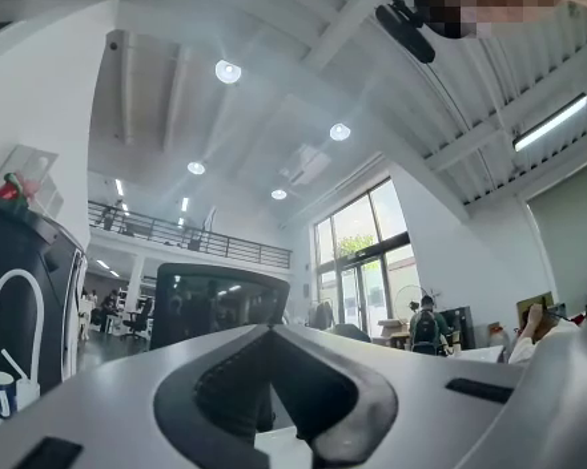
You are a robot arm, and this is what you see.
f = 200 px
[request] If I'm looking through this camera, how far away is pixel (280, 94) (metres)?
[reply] 3.799
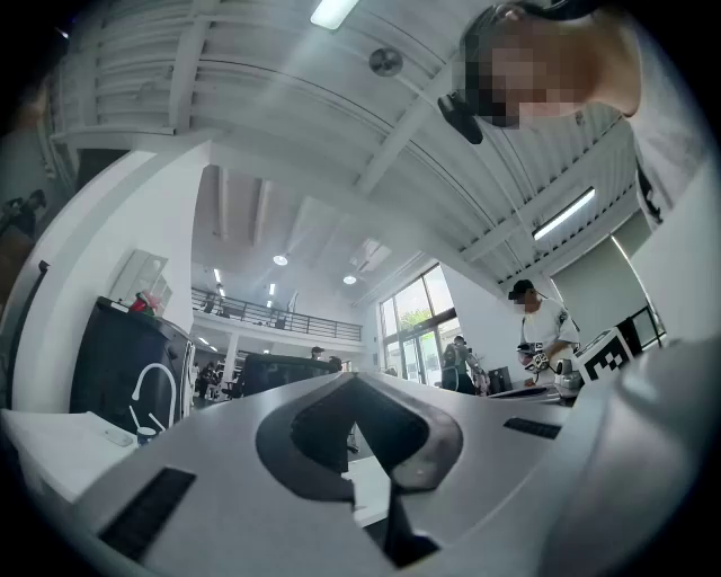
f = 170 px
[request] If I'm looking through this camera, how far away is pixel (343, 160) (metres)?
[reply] 1.361
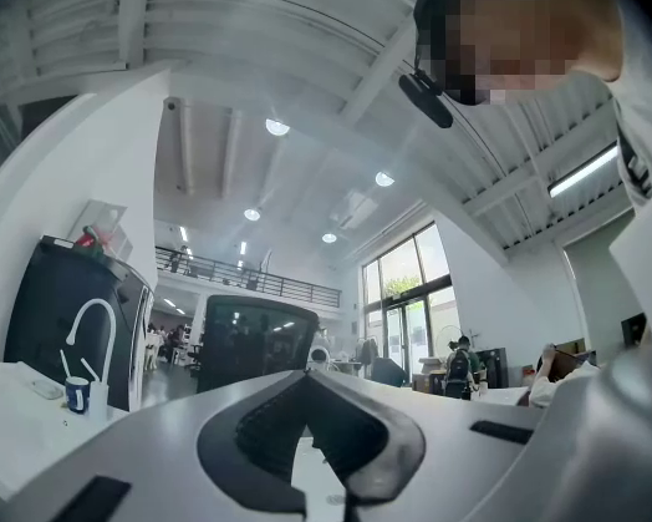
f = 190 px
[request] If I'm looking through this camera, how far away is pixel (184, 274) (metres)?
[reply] 4.909
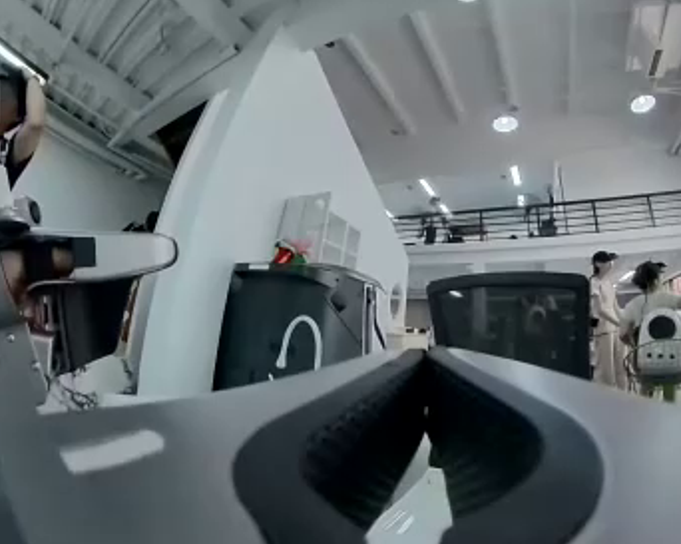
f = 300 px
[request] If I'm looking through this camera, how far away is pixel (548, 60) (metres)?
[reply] 3.261
